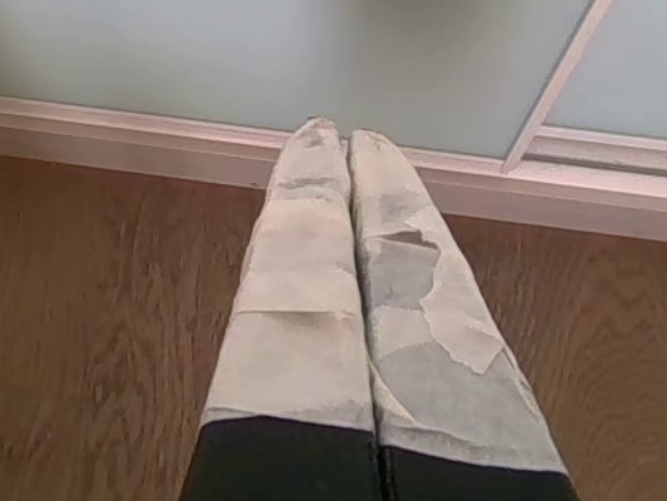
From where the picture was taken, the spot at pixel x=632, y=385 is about 74 cm away.
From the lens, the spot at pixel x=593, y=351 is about 75 cm away.
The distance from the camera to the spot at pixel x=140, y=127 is 72 cm.
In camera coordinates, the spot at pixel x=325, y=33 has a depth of 57 cm.
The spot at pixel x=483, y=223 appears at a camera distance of 78 cm.
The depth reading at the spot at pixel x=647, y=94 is 61 cm.
